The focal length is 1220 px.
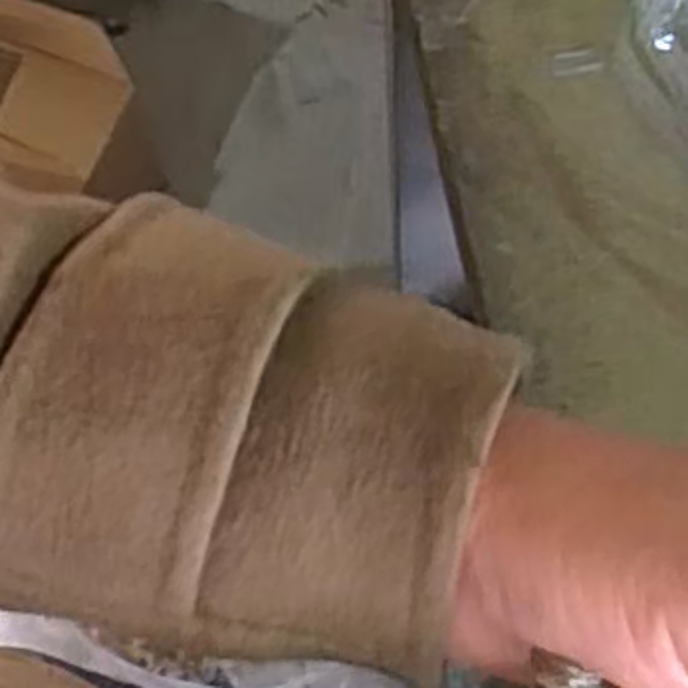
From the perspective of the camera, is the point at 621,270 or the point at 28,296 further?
the point at 621,270

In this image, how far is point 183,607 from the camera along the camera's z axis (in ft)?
0.849

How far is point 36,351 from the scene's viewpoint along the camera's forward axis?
256mm

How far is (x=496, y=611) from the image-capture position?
233mm

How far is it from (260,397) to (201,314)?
2.3 centimetres

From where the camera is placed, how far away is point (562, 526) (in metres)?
0.225

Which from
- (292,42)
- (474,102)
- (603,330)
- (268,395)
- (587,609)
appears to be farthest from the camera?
(292,42)

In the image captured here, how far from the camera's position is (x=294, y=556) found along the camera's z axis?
24.2 cm

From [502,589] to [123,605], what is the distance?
8.5cm

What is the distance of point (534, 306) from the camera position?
36.1 centimetres

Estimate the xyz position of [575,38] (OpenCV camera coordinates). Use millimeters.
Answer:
(76, -100, 404)

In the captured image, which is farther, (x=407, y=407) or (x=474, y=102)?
(x=474, y=102)

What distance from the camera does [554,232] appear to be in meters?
0.372

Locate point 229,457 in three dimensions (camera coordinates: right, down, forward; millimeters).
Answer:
(-23, 23, 244)

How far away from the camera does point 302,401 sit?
0.243 m

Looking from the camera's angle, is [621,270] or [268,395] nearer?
[268,395]

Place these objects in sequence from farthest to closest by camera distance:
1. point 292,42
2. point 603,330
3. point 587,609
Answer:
1. point 292,42
2. point 603,330
3. point 587,609

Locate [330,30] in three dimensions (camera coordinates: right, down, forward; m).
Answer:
(-0.013, -0.322, 1.293)

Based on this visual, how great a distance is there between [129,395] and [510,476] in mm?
79

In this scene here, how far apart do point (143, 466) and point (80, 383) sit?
2.2cm

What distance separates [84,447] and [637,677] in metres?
0.119

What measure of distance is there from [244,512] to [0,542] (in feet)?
0.178

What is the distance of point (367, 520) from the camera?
237mm
